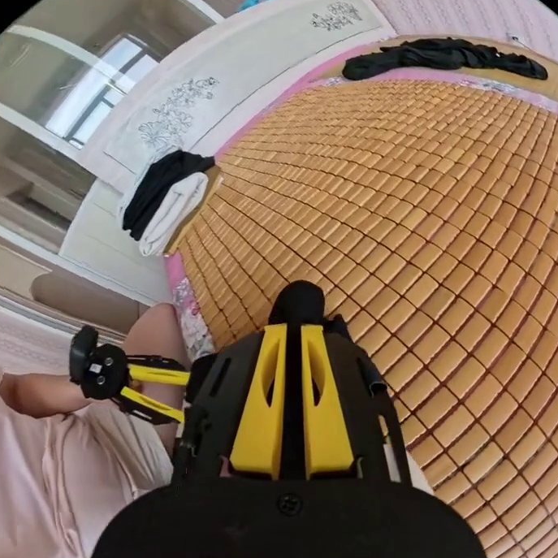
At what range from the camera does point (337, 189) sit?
35.5 cm

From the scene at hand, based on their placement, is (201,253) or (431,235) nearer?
(431,235)

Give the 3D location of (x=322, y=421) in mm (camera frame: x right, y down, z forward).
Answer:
(14, 44, 61)

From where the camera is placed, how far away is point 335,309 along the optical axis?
25.4cm

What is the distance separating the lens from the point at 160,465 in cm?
29.1

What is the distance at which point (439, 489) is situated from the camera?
4.02 inches

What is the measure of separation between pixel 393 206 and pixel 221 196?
488mm

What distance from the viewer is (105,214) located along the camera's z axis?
0.942 metres

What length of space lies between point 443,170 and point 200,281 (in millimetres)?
476

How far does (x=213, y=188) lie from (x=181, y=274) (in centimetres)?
29.3

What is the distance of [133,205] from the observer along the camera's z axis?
60.1cm

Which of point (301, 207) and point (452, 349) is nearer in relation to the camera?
point (452, 349)

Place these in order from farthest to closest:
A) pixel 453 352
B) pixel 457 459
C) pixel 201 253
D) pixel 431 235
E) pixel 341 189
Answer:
pixel 201 253 → pixel 341 189 → pixel 431 235 → pixel 453 352 → pixel 457 459

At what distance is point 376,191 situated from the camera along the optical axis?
1.017ft

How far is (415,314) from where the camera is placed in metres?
0.199

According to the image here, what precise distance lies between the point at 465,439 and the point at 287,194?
44.7 centimetres

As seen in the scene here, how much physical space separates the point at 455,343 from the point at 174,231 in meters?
0.705

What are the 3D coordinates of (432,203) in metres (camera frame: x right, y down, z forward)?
(0.192, -0.105, 0.246)

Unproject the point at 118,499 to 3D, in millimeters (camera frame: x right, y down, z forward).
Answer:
(-238, 291, 168)

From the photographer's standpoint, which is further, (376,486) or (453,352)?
(453,352)

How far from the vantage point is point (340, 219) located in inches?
12.51

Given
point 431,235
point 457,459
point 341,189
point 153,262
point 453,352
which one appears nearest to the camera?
point 457,459

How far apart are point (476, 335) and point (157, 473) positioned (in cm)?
52.2
